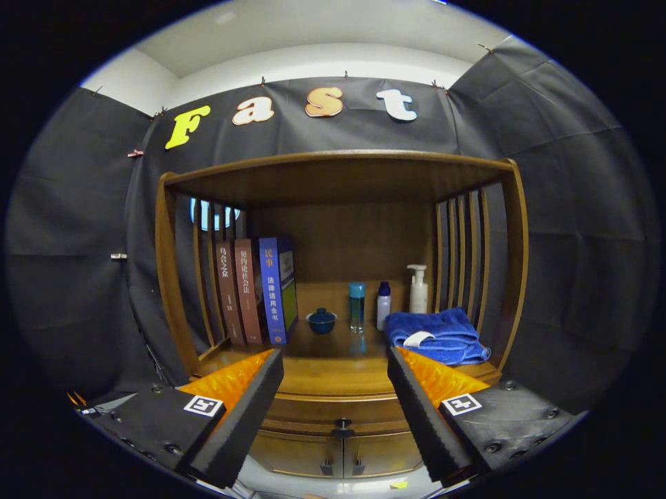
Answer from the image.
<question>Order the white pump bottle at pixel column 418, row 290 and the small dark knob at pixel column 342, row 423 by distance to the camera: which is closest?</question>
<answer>the small dark knob</answer>
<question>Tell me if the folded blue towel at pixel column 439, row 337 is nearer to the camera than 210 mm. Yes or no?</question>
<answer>no</answer>
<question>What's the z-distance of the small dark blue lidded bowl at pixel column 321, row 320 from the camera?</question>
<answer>roughly 558 mm</answer>
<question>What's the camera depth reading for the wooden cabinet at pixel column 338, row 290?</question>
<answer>roughly 660 mm</answer>
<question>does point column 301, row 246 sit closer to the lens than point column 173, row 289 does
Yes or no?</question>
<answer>no</answer>
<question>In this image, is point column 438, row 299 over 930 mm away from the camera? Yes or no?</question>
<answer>no</answer>
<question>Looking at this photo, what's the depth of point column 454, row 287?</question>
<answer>roughly 526 mm</answer>
